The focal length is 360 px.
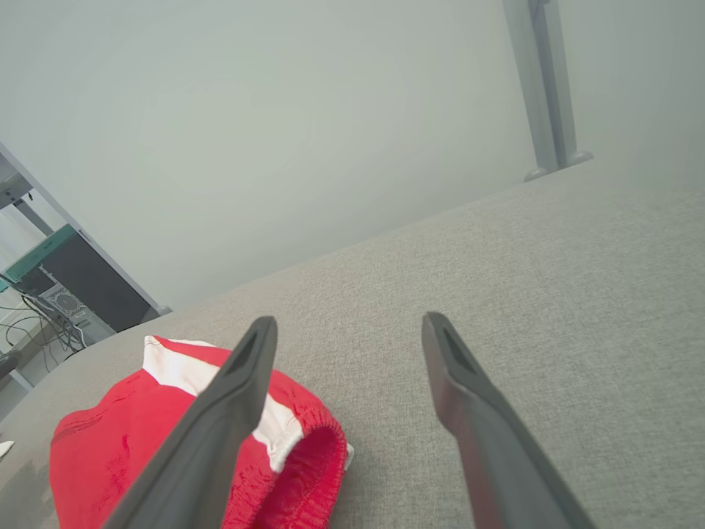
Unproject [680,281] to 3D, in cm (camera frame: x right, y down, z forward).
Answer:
(17.8, 0.9, 19.6)

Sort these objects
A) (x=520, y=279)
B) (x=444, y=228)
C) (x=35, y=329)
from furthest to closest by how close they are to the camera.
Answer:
(x=35, y=329)
(x=444, y=228)
(x=520, y=279)

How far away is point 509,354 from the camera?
0.682 feet

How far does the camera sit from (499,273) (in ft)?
0.870

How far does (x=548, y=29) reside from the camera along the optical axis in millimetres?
497

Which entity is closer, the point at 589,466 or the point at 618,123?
the point at 589,466

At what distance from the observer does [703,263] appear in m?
0.198

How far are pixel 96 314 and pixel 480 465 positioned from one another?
1.406 metres

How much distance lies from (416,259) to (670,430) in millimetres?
210

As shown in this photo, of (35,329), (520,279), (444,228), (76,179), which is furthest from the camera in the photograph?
(35,329)

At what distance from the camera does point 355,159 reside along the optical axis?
65.3 cm

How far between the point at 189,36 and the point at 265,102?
0.500ft

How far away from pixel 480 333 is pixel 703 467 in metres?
0.115

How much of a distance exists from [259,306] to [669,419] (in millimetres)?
343

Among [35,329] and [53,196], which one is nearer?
[53,196]

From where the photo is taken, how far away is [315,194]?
703 mm

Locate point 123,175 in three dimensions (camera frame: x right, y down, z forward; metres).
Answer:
(-0.476, -0.184, 0.735)

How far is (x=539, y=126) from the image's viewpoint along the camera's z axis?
57.0cm

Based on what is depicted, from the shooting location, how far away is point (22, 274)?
3.286 feet

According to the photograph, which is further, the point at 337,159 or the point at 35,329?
the point at 35,329

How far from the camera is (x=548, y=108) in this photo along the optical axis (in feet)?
1.815

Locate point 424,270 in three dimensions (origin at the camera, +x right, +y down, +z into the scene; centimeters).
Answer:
(6.1, 0.5, 31.1)

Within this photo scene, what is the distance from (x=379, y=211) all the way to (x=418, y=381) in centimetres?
51.5
